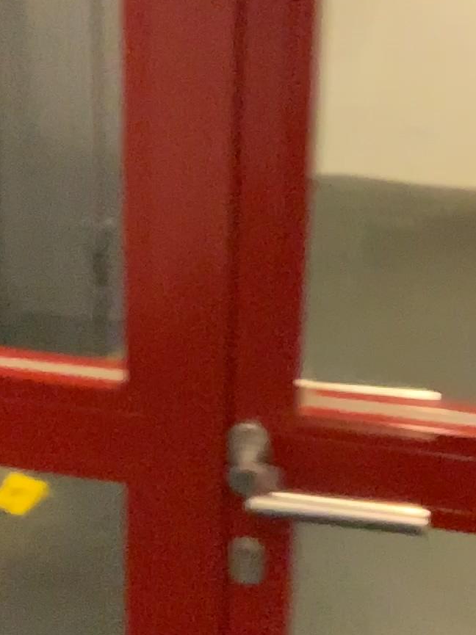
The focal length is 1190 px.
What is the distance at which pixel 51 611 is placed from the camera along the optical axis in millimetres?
2529

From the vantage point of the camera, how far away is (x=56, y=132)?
9.55 ft

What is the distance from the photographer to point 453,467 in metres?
0.98

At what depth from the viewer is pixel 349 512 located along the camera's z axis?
3.22ft

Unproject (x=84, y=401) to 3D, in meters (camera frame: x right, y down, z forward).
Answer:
(-0.13, 0.07, 1.03)

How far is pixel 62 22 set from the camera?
2815mm

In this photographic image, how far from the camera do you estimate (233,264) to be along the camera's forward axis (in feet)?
3.13

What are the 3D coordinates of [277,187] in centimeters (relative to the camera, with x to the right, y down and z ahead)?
(3, -10, 92)

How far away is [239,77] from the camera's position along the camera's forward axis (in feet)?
2.93

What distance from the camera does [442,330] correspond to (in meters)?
3.94

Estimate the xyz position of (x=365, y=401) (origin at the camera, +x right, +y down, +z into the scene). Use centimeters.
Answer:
(11, 7, 100)

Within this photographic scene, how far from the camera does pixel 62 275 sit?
3.03 metres
